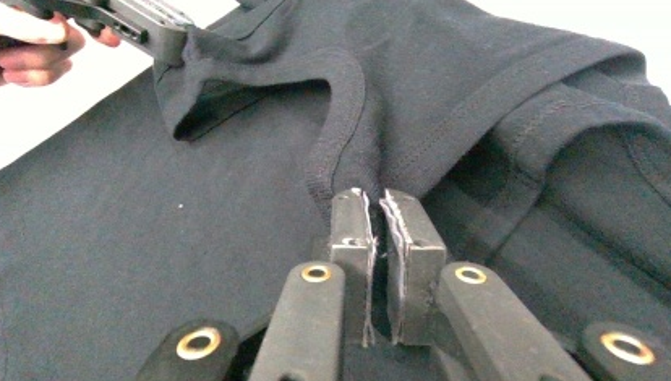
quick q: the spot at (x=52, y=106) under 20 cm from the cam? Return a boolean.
false
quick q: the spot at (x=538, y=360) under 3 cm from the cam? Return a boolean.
false
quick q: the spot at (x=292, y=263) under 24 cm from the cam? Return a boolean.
true
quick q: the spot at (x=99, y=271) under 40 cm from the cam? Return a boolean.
true
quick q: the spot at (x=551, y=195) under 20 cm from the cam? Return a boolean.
true
